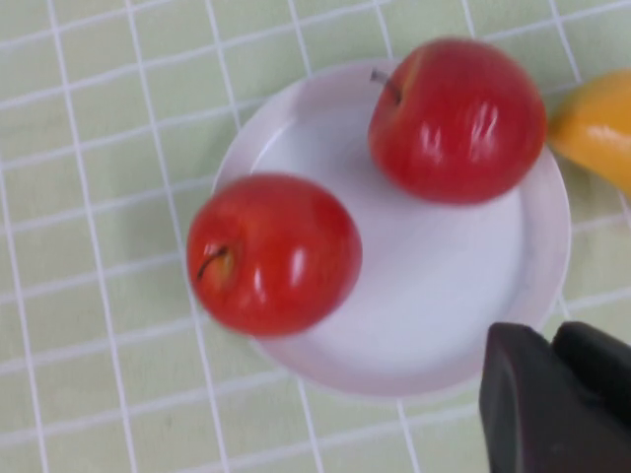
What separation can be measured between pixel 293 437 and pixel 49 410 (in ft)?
0.451

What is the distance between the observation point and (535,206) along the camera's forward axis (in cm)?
32.3

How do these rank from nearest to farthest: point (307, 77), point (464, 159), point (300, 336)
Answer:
1. point (464, 159)
2. point (300, 336)
3. point (307, 77)

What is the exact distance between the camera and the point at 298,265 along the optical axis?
25.2 cm

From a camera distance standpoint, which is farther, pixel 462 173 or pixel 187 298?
pixel 187 298

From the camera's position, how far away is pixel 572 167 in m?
0.330

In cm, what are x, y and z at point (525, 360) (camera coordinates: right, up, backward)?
(3.4, -1.8, -9.5)

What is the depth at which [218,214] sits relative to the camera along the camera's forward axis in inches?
10.71

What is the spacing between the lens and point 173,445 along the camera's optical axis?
0.323 m

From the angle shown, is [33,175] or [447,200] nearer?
[447,200]

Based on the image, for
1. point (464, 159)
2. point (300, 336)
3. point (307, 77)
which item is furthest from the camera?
point (307, 77)

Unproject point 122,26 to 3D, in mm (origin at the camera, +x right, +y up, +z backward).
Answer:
(-119, 138, -378)

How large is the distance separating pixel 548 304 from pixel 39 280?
0.282m

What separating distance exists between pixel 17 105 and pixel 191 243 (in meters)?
0.181

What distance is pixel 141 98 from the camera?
0.367 meters

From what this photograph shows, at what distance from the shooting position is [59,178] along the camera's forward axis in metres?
0.362

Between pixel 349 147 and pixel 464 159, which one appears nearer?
pixel 464 159

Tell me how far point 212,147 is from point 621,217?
232mm

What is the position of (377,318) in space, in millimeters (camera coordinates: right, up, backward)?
(36, -40, -324)

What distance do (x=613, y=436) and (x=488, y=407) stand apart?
0.126ft

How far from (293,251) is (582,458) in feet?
0.627

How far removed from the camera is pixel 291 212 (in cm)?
26.4

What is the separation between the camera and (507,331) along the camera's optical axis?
0.109 m
